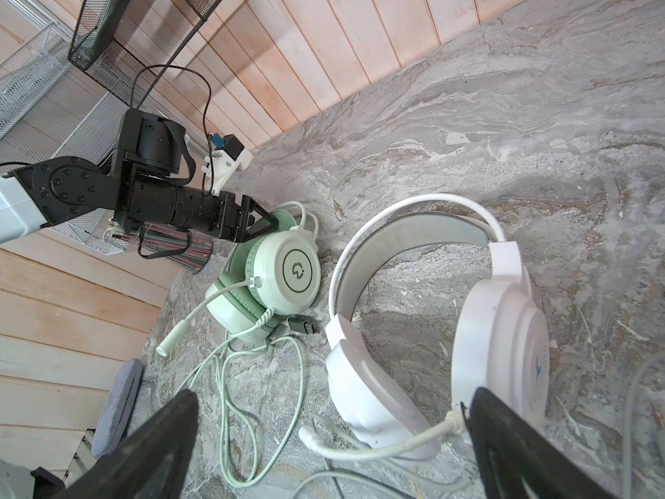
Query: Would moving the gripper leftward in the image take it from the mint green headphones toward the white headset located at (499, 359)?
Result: no
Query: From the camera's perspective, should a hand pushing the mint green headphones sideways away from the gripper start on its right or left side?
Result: right
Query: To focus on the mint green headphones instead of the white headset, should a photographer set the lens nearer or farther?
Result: farther
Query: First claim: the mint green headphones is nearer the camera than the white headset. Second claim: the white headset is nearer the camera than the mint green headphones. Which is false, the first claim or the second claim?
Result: the first claim
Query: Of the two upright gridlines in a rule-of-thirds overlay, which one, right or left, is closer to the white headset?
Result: right
